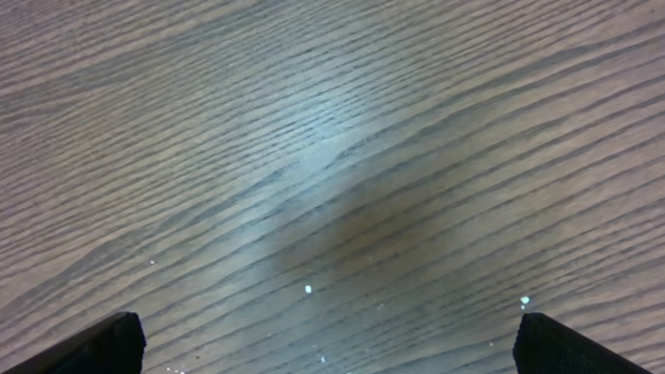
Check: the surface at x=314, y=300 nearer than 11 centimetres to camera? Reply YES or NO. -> NO
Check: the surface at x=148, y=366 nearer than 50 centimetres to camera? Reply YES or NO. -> YES
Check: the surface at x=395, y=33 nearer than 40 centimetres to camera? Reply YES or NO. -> YES
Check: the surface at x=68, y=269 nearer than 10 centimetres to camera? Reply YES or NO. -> NO
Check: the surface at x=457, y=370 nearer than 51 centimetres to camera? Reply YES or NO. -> YES
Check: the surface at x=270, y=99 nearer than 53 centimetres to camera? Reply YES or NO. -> YES
